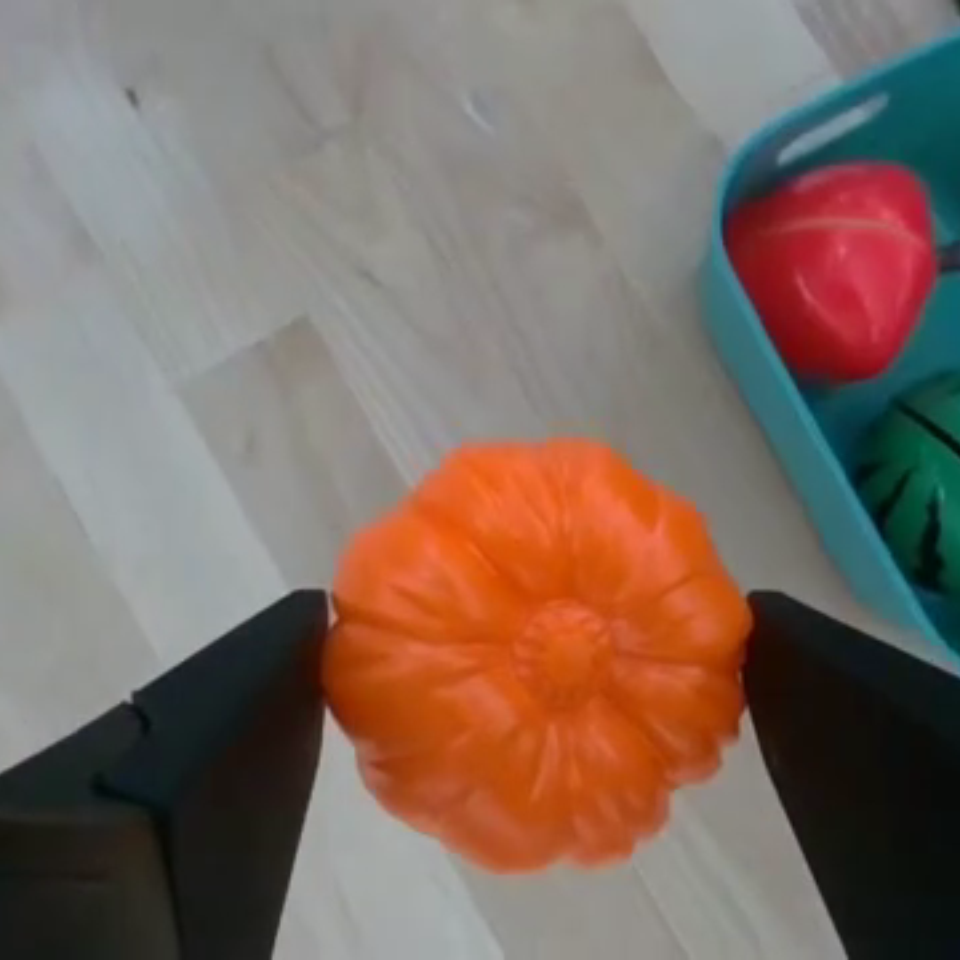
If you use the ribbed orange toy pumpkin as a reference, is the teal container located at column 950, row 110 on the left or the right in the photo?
right
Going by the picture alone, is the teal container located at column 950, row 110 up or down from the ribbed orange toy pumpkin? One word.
up
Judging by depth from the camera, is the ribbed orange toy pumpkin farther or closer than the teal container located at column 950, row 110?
closer
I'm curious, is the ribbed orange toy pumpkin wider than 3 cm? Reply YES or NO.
YES
